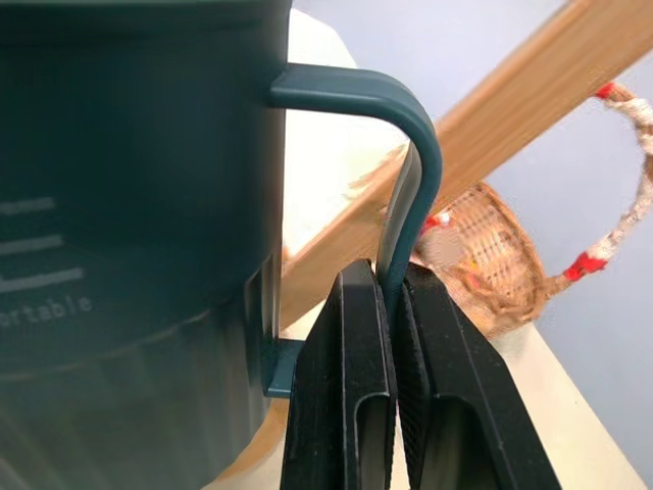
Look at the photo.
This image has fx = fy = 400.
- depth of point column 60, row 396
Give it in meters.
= 0.071
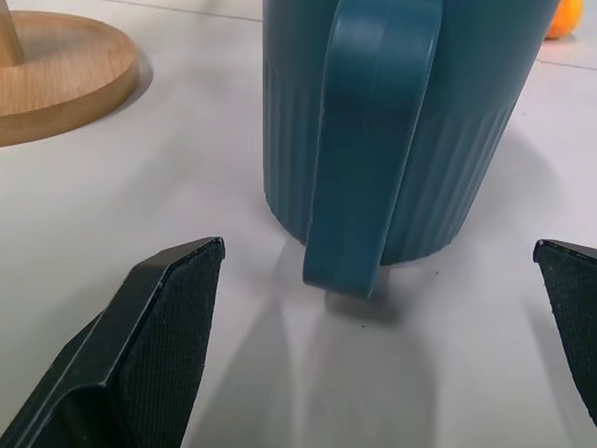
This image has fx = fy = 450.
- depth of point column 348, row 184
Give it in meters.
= 0.092
